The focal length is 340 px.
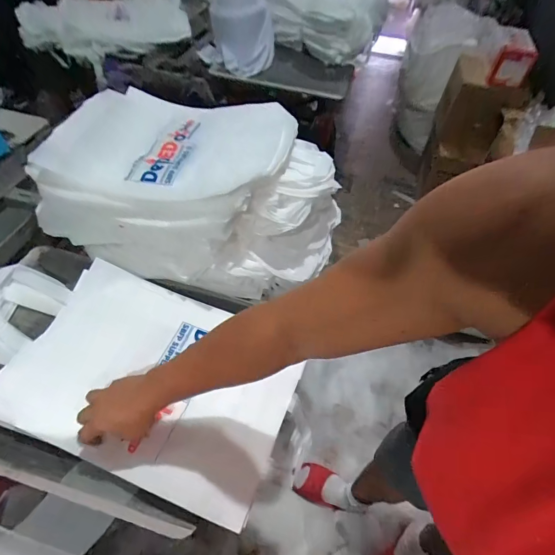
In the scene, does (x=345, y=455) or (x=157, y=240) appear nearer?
(x=157, y=240)

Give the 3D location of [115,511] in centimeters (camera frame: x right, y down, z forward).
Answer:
(-23.5, 34.0, 48.8)

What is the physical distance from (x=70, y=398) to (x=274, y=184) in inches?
20.13

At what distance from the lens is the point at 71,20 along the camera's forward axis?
1.236 m

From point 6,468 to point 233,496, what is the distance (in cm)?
34.8

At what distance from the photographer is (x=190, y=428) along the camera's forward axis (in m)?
0.542

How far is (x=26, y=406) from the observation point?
534 millimetres

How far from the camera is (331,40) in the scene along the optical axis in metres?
1.427

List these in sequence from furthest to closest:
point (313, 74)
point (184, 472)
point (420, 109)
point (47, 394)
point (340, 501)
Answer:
1. point (420, 109)
2. point (313, 74)
3. point (340, 501)
4. point (47, 394)
5. point (184, 472)

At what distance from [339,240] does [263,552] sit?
1.484 meters

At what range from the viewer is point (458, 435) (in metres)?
0.314

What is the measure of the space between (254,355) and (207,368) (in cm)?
6.8

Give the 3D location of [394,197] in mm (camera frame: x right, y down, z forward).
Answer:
(788, -537, 2263)

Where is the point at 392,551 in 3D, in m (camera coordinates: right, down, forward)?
(0.370, 0.882, 1.084)

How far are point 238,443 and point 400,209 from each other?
202.6cm

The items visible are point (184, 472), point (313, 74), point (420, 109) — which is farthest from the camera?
point (420, 109)

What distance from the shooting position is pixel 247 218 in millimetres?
635

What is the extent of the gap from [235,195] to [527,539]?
542 mm

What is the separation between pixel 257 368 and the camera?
1.309ft

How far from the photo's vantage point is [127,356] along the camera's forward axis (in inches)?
24.09

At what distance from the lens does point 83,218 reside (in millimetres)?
656

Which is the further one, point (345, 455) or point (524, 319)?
point (345, 455)

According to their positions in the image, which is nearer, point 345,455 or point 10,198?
point 10,198
